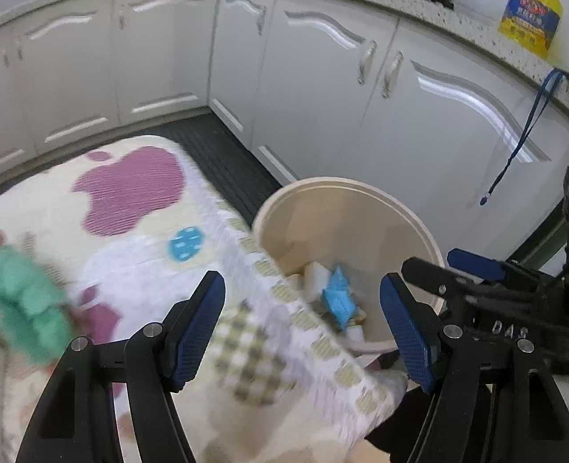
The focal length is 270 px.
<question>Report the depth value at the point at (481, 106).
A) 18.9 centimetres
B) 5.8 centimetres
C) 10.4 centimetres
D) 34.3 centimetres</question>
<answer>D</answer>
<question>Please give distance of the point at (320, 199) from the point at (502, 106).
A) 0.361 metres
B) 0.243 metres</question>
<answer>A</answer>
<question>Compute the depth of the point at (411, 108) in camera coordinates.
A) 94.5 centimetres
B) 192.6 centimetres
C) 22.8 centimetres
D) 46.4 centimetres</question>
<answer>D</answer>
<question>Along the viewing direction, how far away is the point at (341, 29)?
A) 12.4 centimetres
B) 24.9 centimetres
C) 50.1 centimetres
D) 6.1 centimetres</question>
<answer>C</answer>
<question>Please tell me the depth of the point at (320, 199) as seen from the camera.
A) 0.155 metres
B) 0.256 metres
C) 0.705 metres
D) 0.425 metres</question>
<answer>D</answer>
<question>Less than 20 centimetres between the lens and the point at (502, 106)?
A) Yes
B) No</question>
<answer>B</answer>
